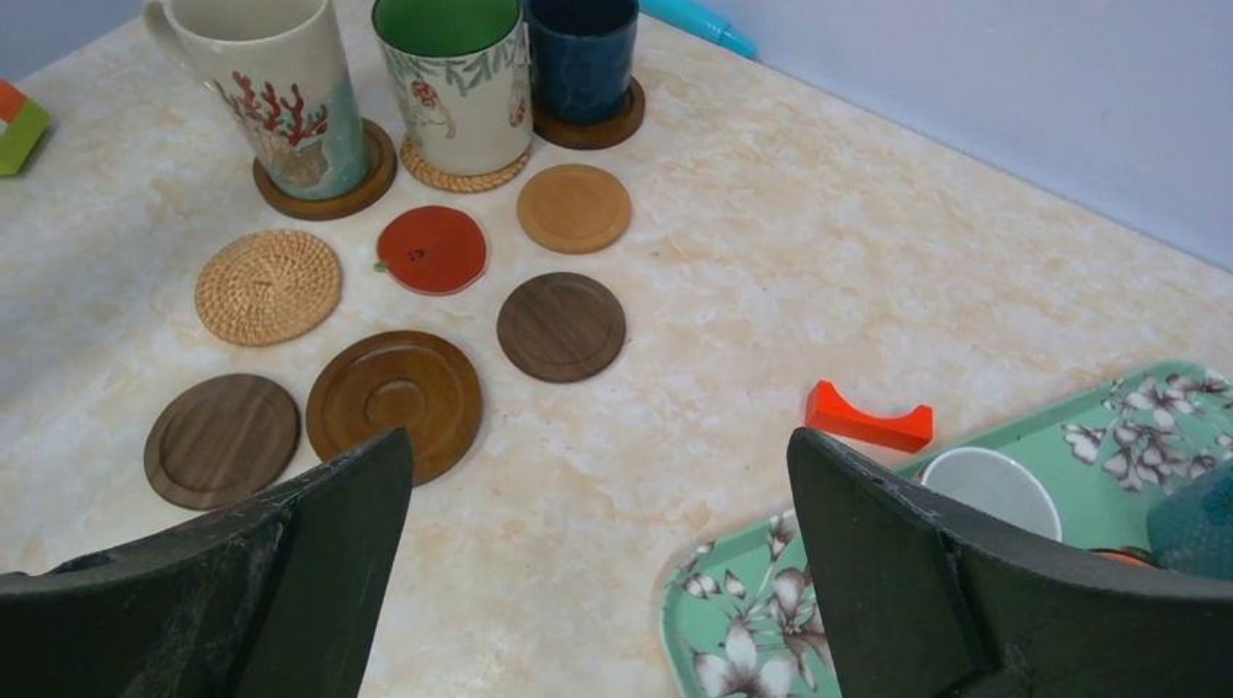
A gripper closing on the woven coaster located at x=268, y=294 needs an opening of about 0.098 m.
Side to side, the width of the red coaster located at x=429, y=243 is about 0.081 m.
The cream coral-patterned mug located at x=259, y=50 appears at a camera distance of 0.365 m.
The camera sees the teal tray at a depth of 0.430 m.
